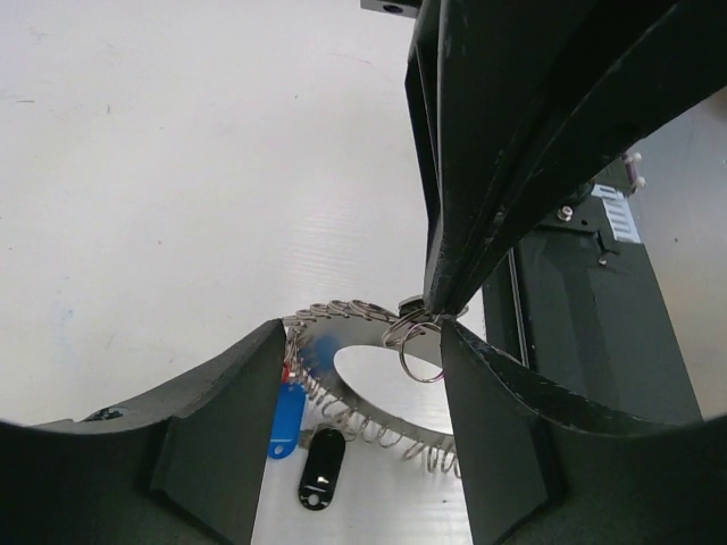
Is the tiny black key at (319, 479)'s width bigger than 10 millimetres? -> Yep.
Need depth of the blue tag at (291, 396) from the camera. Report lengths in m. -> Roughly 0.285 metres.
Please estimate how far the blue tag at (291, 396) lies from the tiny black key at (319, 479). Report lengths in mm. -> Roughly 53 millimetres.
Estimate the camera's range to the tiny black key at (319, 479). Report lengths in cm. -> Roughly 27.0 centimetres.
